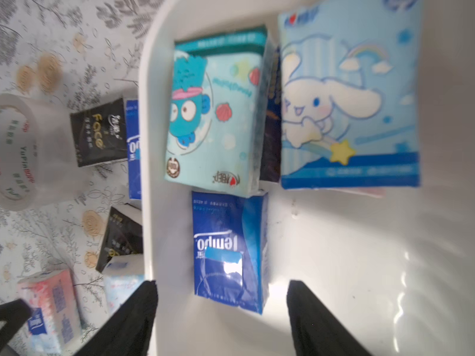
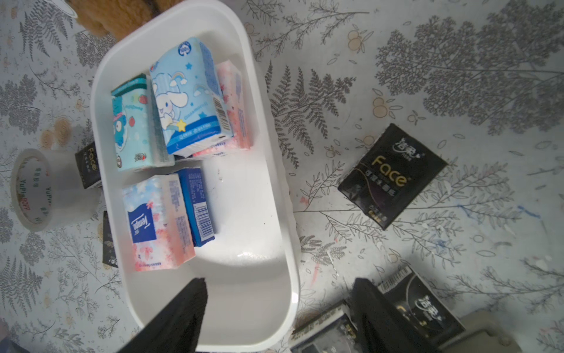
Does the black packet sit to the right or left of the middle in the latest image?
right
